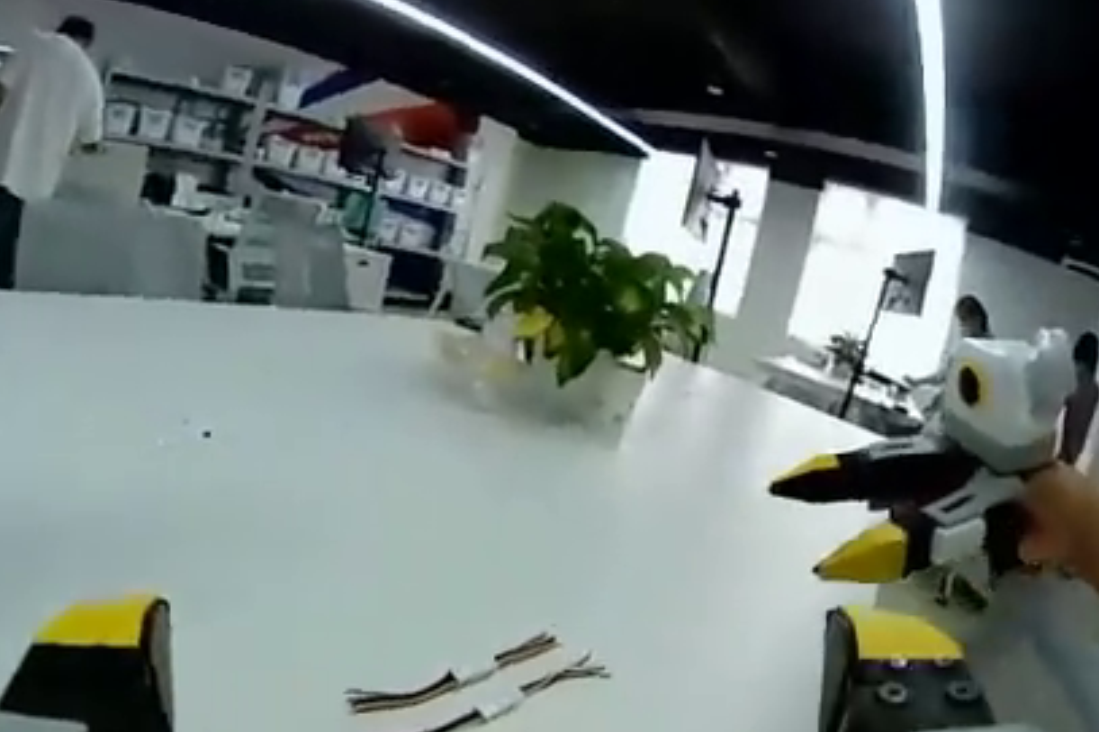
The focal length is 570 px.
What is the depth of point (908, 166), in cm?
391.6
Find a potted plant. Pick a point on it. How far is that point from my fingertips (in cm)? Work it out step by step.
Where the fingertips would meet: pixel (493, 569), depth ≈ 12.4 cm
Potted plant: pixel (600, 309), depth ≈ 87.8 cm
Ahead = object depth − fingertip depth = 87.8 − 12.4 = 75.4 cm
Right of the fingertips ≈ 15.1 cm
Down from the fingertips ≈ -11.1 cm
Straight-line distance = √(ahead² + right² + down²) = √(75.4² + 15.1² + (-11.1)²) = 77.7 cm
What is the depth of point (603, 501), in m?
0.638
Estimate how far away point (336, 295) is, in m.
2.677
